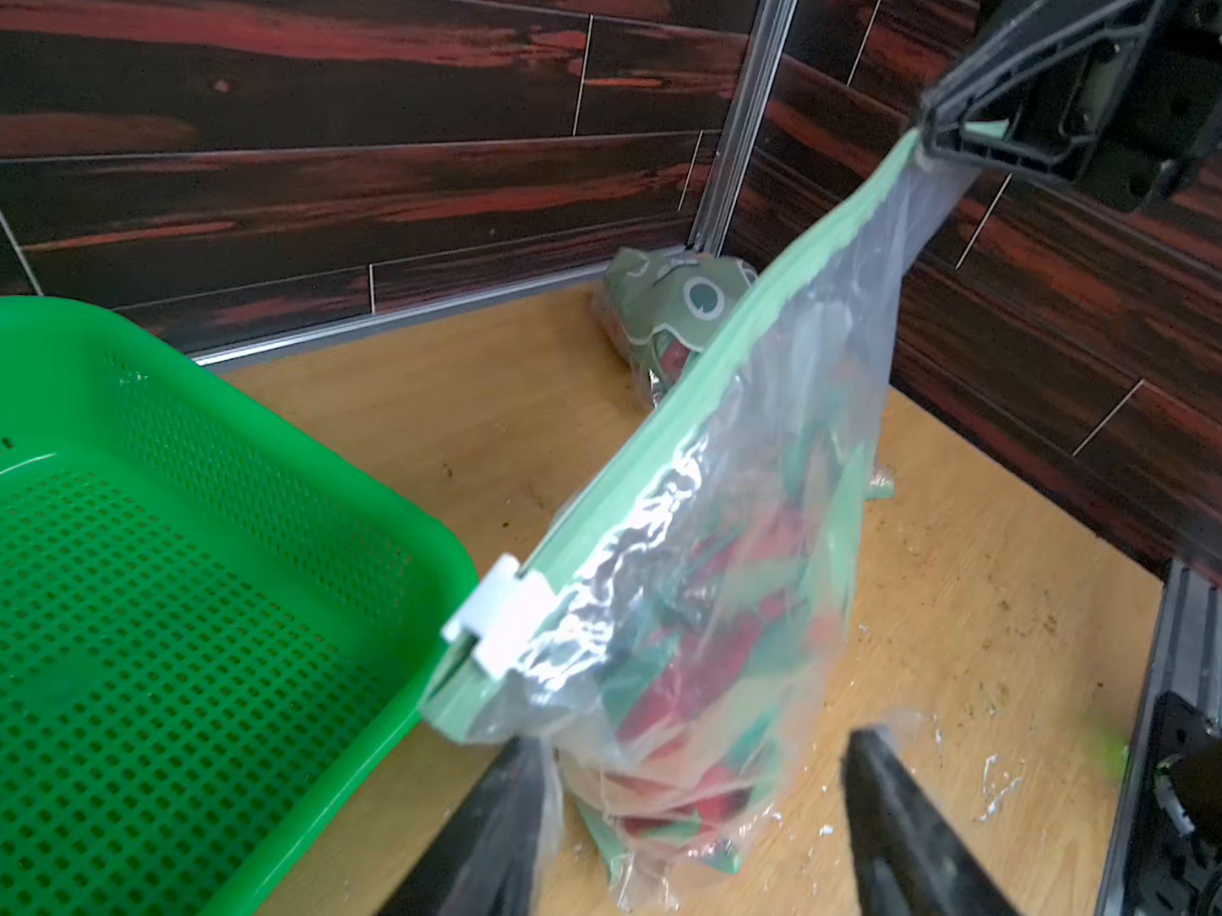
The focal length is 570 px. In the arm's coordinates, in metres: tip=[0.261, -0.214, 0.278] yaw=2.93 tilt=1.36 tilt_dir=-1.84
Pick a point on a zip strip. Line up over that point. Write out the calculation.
Zip strip: at (695, 378)
Spot straight below the gripper: below the image
Error right in the image ≈ -0.003 m
Error up in the image ≈ 0.067 m
Image right, in the arm's axes = (cos(yaw), sin(yaw)) = (cos(2.93), sin(2.93)) = (-0.978, 0.210)
Image up, in the arm's axes = (-sin(yaw), cos(yaw)) = (-0.210, -0.978)
Move = error right × image right + error up × image up = -0.003 × (-0.978, 0.210) + 0.067 × (-0.210, -0.978) = (-0.011, -0.066) m
Goal = tip + move = (0.261, -0.214) + (-0.011, -0.066) = (0.250, -0.280) m
Distance to move = √((-0.011)² + (-0.066)²) = 0.067 m
Lined up already (within 0.02 m)? 0.067 ≥ 0.02, so no
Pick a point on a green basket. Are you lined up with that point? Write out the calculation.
Green basket: at (117, 583)
Spot straight below the gripper: below the image
Error right in the image ≈ -0.276 m
Error up in the image ≈ 0.165 m
Image right, in the arm's axes = (cos(yaw), sin(yaw)) = (cos(2.93), sin(2.93)) = (-0.978, 0.210)
Image up, in the arm's axes = (-sin(yaw), cos(yaw)) = (-0.210, -0.978)
Move = error right × image right + error up × image up = -0.276 × (-0.978, 0.210) + 0.165 × (-0.210, -0.978) = (0.235, -0.219) m
Goal = tip + move = (0.261, -0.214) + (0.235, -0.219) = (0.496, -0.433) m
Distance to move = √(0.235² + (-0.219)²) = 0.321 m
Lined up (within 0.02 m)? 0.321 ≥ 0.02, so no
